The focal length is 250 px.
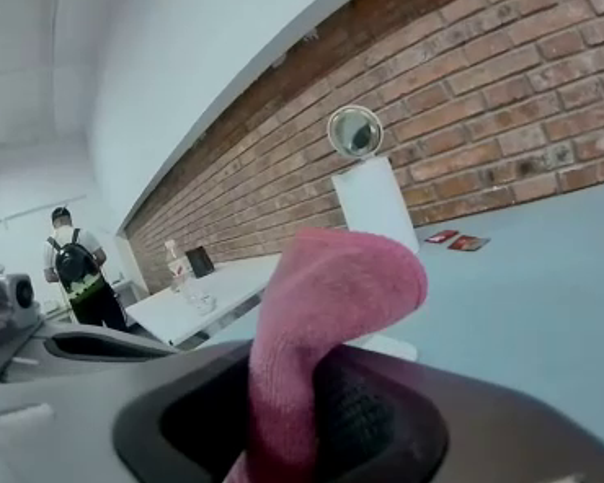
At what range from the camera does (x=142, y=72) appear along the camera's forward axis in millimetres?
1114

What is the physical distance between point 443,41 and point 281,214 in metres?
0.798

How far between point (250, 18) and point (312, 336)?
2.957 feet

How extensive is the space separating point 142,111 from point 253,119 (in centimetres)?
93.3

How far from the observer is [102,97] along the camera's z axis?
5.774 feet

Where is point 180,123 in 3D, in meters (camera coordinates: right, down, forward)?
(-0.582, -0.563, 1.019)

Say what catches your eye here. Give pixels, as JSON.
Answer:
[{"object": "person", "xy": [75, 266]}]

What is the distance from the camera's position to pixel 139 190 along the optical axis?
169.2 centimetres

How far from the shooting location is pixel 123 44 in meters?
1.188

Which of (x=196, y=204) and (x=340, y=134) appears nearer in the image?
(x=340, y=134)

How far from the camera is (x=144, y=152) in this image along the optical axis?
4.615ft

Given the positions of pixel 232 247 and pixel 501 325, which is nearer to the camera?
pixel 501 325

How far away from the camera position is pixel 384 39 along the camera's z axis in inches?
20.79

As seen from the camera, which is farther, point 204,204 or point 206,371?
point 204,204

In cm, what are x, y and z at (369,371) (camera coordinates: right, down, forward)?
(2.2, 4.2, 7.5)

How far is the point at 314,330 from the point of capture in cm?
8.8

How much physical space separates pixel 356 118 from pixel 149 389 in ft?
1.911

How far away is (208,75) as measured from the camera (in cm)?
79.6
